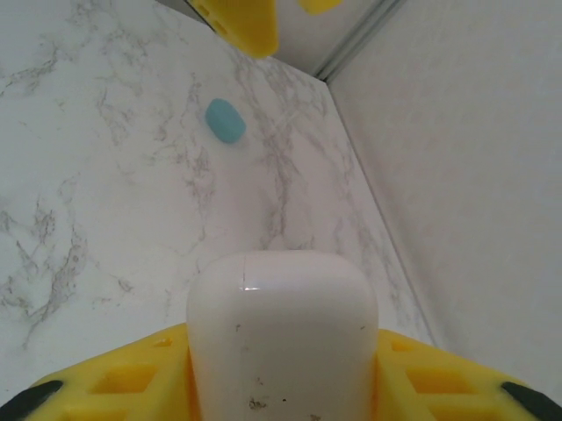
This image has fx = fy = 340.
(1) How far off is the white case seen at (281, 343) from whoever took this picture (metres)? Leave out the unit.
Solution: 0.068
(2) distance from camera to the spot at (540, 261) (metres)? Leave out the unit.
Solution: 0.444
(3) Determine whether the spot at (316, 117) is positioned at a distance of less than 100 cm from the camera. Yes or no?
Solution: Yes
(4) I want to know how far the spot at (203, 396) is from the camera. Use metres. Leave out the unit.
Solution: 0.059
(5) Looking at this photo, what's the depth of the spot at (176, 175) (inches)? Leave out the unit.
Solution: 15.1
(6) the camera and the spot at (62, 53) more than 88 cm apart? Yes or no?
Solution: No
